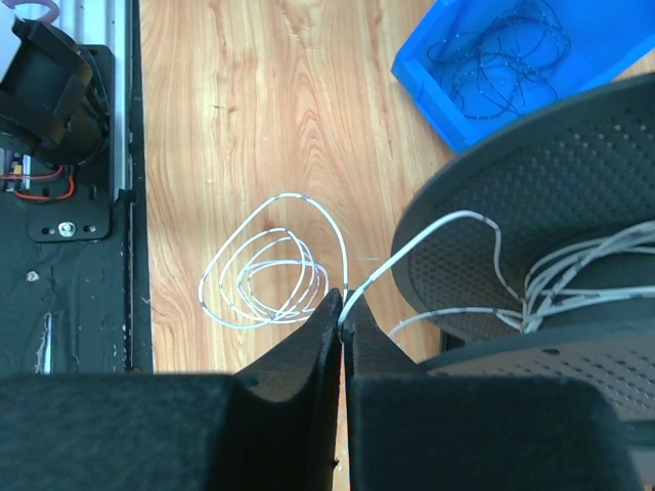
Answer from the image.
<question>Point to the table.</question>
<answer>(242,101)</answer>
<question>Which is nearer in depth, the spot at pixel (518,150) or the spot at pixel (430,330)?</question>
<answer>spot at pixel (518,150)</answer>
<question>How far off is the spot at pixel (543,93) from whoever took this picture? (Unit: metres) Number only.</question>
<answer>0.49</answer>
